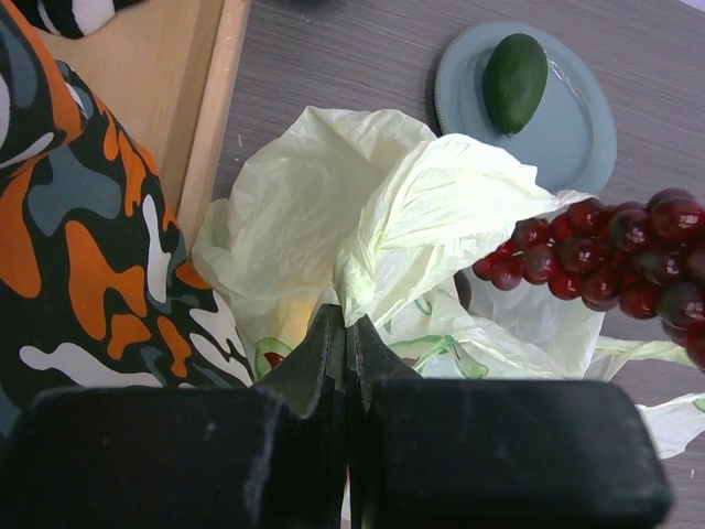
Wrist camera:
How far is the avocado at (x=514, y=76) from the plastic bag at (x=444, y=195)?
(1) 60.5 centimetres
(2) 30.5 centimetres
Answer: (2) 30.5 centimetres
From this vantage point, how far off is the grey-blue plate?
(1) 86.5 centimetres
(2) 46.5 centimetres
(3) 161.0 centimetres
Answer: (2) 46.5 centimetres
How wide must the gripper open to fit around the avocado at (x=514, y=76)?
(1) 2.9 centimetres
(2) 6.0 centimetres
(3) 1.4 centimetres
Answer: (2) 6.0 centimetres
What's your best estimate of how long the avocado at (x=514, y=76) is?
(1) 8.7 centimetres
(2) 2.4 centimetres
(3) 4.6 centimetres
Answer: (1) 8.7 centimetres
Which lies at the greater depth: the plastic bag at (x=444, y=195) or the avocado at (x=514, y=76)?
(1) the avocado
(2) the plastic bag
Answer: (1) the avocado
